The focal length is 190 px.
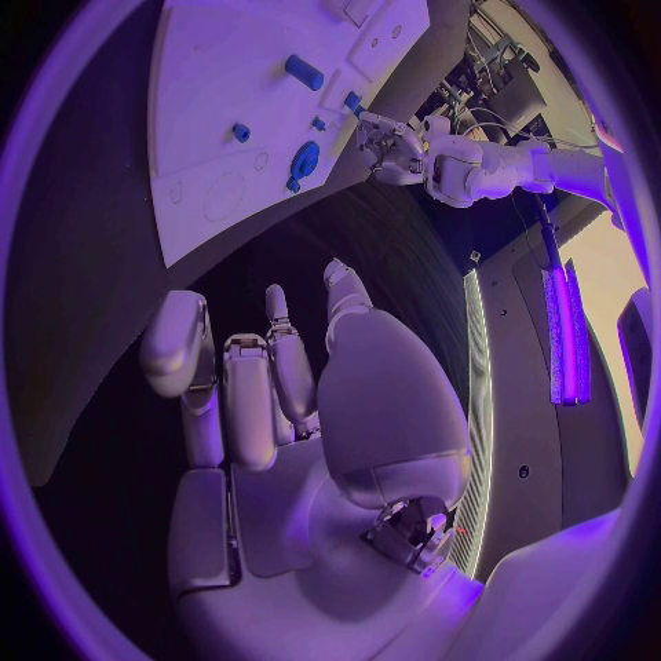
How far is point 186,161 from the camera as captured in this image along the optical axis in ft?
0.343

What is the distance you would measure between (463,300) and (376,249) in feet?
5.689

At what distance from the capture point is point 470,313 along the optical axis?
6.493 ft

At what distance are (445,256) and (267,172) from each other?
282.3 centimetres

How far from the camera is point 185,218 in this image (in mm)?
156

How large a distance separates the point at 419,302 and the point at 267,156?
1.434m

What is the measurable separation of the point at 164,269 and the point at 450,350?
1.844m

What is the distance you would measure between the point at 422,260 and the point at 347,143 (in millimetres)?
1637

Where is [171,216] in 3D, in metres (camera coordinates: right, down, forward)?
(-0.158, -0.094, 0.138)

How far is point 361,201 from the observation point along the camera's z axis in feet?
4.616

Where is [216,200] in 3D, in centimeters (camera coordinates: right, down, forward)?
(-13.2, -12.8, 18.2)

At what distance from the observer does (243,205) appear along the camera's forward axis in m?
0.234

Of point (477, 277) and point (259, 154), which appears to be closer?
point (259, 154)

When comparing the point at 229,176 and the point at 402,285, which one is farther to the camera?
the point at 402,285

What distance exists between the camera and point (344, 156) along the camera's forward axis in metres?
0.392

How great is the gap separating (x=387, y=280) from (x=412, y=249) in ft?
2.278

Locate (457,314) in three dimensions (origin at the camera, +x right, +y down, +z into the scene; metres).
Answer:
(1.520, -0.153, 1.812)

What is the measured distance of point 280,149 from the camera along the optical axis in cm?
20.5

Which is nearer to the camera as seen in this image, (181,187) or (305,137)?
(181,187)

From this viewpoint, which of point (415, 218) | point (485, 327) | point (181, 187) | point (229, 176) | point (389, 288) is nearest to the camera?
point (181, 187)

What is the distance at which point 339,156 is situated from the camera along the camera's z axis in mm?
370

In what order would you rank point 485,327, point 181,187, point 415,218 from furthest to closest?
point 415,218
point 485,327
point 181,187

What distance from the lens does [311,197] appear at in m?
0.442
